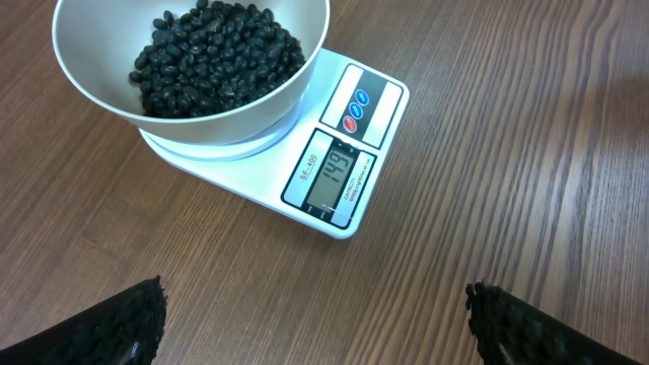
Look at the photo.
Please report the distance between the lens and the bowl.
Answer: Around 22.9 centimetres
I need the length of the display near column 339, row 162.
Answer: Around 5.1 centimetres
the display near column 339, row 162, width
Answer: Around 2.1 centimetres
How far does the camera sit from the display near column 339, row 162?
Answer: Around 26.3 centimetres
